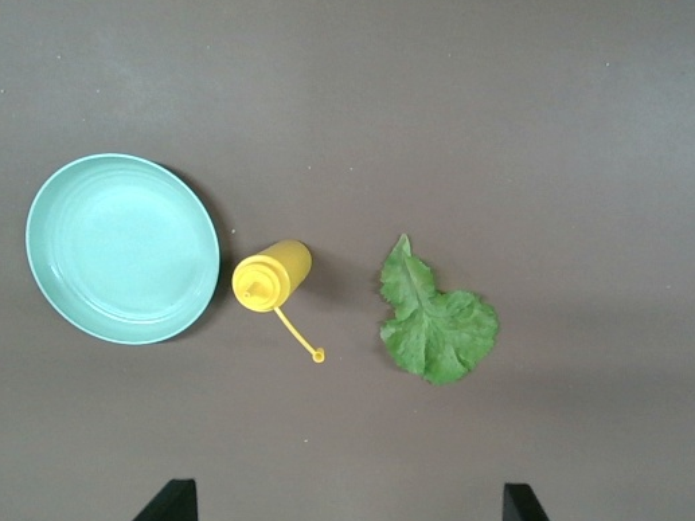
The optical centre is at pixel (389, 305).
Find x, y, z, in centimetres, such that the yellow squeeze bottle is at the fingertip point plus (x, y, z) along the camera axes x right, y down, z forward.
-8.5, -8.2, 24.8
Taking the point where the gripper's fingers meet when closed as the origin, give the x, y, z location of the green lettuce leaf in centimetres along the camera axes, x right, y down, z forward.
6.8, -2.9, 40.7
